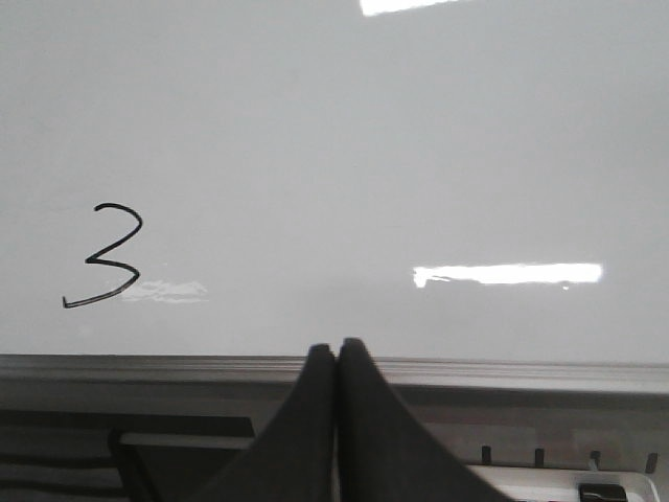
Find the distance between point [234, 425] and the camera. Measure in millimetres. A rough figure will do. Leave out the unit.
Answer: 440
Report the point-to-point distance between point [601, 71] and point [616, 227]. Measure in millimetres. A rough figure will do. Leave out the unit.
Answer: 97
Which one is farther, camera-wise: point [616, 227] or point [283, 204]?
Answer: point [283, 204]
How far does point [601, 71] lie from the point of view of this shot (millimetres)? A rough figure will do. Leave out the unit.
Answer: 321
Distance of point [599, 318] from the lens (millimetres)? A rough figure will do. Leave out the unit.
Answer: 312
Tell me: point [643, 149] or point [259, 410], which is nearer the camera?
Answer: point [643, 149]
